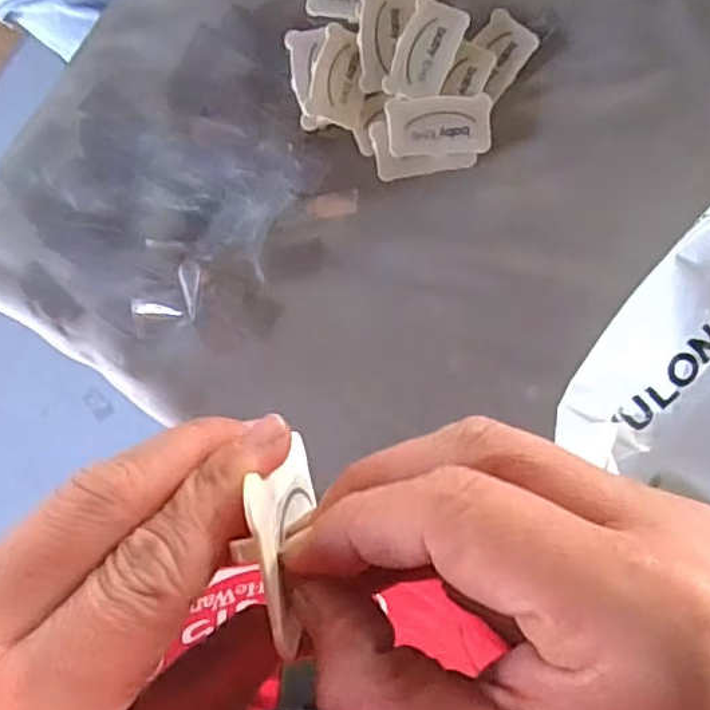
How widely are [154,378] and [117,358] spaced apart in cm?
3.1

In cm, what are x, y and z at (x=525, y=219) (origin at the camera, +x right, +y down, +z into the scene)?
(12.4, -9.9, 55.0)

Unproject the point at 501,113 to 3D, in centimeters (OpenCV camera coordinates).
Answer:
(10.9, -17.9, 56.2)

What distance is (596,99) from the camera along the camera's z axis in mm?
567

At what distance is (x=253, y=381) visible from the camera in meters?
0.538

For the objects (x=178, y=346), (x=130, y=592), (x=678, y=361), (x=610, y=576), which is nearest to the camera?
(x=610, y=576)

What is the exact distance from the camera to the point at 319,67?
55.7cm

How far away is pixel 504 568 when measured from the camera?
0.136 meters

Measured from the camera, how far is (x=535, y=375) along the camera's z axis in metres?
0.535

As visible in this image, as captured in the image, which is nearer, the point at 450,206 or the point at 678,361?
the point at 678,361

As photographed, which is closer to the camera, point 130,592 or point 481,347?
point 130,592

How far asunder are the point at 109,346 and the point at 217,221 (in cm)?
11.9

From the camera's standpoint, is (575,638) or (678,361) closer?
(575,638)

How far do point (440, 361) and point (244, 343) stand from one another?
0.467 ft

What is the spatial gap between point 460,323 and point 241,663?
39.8 centimetres

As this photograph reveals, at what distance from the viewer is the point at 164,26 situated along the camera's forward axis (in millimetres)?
571

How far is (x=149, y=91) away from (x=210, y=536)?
484 mm

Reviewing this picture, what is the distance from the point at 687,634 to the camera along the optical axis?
124 millimetres

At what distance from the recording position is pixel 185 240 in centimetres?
54.7

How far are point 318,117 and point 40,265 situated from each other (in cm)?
23.0

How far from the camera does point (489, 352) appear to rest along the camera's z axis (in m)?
0.543

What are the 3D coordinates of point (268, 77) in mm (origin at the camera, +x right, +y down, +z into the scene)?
(-64, -207, 564)

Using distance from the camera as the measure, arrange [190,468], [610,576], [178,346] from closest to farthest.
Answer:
1. [610,576]
2. [190,468]
3. [178,346]
